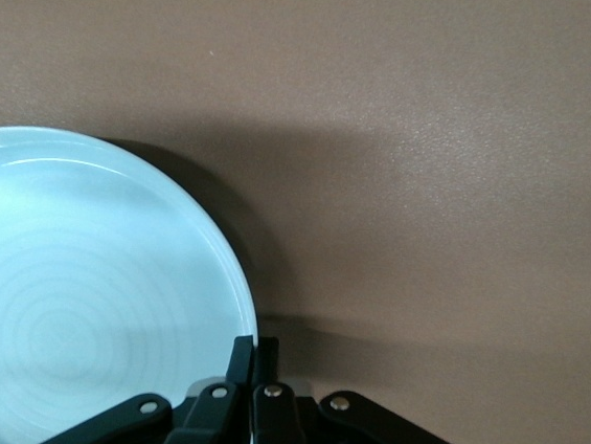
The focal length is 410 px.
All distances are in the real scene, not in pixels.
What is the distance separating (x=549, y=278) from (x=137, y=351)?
0.173 metres

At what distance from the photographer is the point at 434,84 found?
15.1cm

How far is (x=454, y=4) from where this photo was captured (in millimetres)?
146

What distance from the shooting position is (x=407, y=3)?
14.6 cm

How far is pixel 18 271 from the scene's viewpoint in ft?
0.564

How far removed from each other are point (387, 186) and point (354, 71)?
1.79 inches

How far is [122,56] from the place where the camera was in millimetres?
156

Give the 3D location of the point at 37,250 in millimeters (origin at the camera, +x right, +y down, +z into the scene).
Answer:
(-111, 12, 170)

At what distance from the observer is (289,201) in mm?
161

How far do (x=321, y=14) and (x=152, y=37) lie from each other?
0.066 m

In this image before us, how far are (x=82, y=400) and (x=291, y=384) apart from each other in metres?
0.096

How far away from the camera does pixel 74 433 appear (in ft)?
0.324

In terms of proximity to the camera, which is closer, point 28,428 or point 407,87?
point 407,87

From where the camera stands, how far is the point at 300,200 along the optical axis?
0.161 metres

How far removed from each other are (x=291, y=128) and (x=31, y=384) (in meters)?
0.164

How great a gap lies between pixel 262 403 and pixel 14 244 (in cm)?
13.2

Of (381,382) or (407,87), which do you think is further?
(381,382)

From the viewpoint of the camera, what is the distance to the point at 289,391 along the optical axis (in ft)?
0.391

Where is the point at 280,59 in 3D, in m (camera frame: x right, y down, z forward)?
(-0.006, -0.062, 0.152)

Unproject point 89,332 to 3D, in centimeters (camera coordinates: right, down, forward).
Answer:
(-9.1, 4.9, 17.7)
